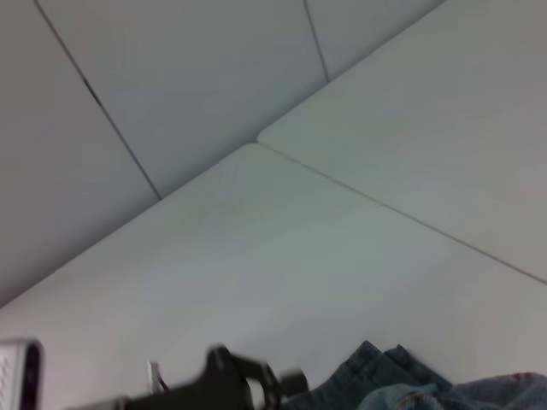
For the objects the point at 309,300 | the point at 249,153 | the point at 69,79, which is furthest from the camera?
the point at 249,153

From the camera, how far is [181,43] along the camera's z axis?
0.782 metres

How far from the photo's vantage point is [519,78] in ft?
2.502

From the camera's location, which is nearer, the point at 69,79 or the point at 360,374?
the point at 360,374

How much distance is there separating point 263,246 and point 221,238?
0.075 metres

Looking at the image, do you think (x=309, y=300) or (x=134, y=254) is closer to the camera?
(x=309, y=300)

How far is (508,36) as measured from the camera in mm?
864

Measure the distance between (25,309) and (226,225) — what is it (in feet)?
1.044

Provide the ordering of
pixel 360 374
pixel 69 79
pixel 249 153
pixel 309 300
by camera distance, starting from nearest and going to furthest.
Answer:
pixel 360 374 → pixel 309 300 → pixel 69 79 → pixel 249 153

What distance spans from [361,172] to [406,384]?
34.3cm

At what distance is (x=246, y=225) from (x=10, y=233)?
34.8 cm

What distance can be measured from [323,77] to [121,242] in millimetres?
468

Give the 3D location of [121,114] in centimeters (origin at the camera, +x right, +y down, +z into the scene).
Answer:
(-23.5, -13.7, 77.8)

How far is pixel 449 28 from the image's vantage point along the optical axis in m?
0.961

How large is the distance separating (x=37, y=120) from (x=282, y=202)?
355 mm

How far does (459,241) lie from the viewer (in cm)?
57.4

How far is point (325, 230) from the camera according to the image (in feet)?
2.190

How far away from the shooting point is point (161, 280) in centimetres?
70.7

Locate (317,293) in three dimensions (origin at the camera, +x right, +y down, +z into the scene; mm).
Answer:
(44, 100, 590)

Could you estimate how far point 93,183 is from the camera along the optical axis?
80.1cm

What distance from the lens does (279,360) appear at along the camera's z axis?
0.539 m

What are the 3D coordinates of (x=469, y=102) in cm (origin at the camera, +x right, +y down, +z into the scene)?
(27.9, -15.3, 76.4)

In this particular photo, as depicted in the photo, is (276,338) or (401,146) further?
(401,146)
